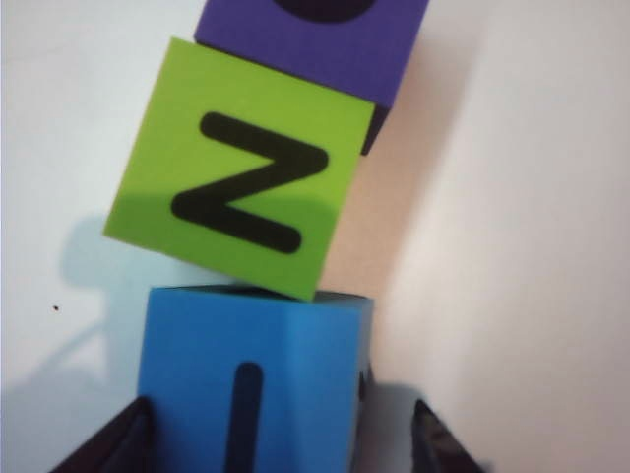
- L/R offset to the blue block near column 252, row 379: left 6 millimeters
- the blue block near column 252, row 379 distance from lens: 98 millimeters
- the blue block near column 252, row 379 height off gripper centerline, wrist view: up 4 millimeters
